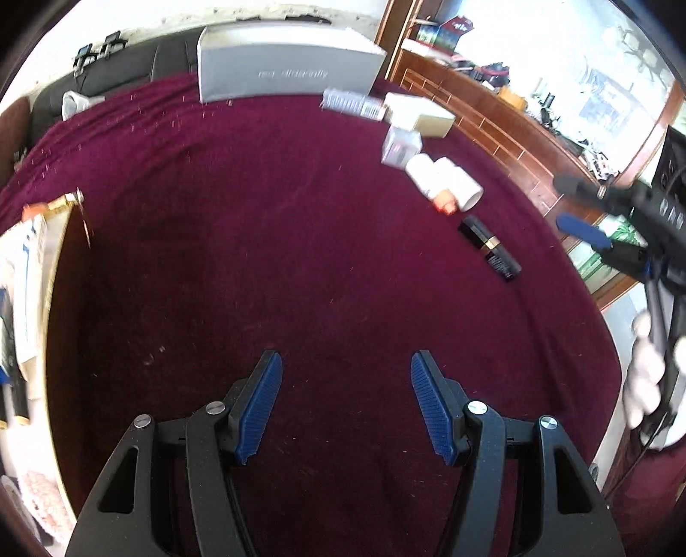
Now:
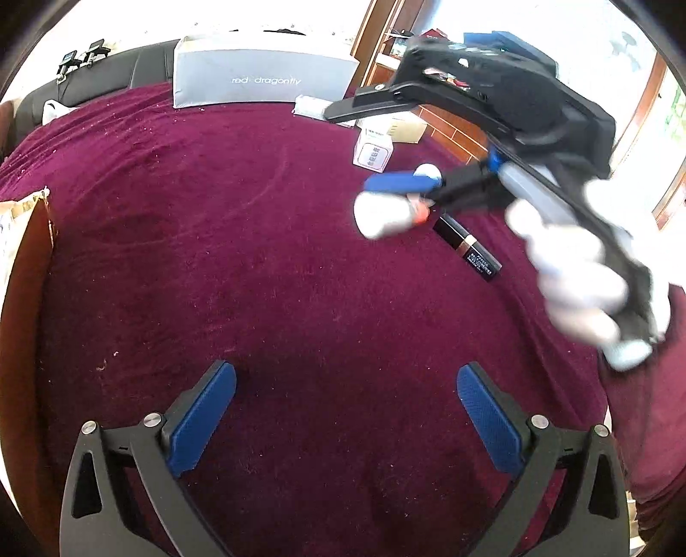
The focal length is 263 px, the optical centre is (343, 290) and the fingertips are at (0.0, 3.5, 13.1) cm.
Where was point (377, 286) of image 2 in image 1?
[403, 288]
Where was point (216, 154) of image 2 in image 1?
[247, 152]
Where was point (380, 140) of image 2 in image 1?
[408, 138]
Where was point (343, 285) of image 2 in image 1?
[371, 286]
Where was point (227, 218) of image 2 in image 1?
[262, 218]
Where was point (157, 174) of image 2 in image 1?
[190, 173]
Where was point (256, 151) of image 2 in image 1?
[287, 149]
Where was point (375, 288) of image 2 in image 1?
[400, 289]
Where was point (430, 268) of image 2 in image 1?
[452, 270]
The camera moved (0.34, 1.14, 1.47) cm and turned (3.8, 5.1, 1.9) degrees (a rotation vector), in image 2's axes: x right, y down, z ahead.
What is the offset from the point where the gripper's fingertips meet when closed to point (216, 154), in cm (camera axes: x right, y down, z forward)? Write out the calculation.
In image 1: (247, 152)
Lens distortion: too large to triangulate
Depth by eye ≈ 21.1 cm
Right of the camera ≈ -12.5 cm
Down from the camera ≈ -13.3 cm
Offset = (right, down, depth) − fingertips = (-12.5, -13.3, 21.1) − (0.0, 3.5, 13.1) = (-12.5, -16.8, 8.0) cm
Between the fingers? no
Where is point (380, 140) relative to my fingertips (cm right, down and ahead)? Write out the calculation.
In image 1: (408, 138)
Lens distortion: too large to triangulate
Depth by eye ≈ 25.1 cm
Right of the camera ≈ 4.0 cm
Down from the camera ≈ -16.2 cm
Offset = (right, down, depth) − fingertips = (4.0, -16.2, 25.1) − (0.0, 3.5, 13.1) = (4.0, -19.7, 12.0) cm
Between the fingers? no
